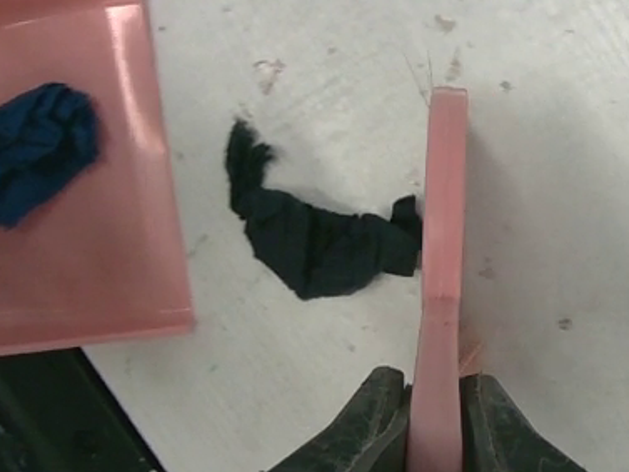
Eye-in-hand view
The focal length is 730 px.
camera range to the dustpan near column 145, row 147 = 327 mm
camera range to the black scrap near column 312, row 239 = 300 mm
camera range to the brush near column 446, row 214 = 172 mm
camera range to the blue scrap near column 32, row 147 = 328 mm
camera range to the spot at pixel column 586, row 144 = 262 mm
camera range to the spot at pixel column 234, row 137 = 311 mm
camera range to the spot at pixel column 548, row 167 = 268 mm
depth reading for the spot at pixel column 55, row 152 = 330 mm
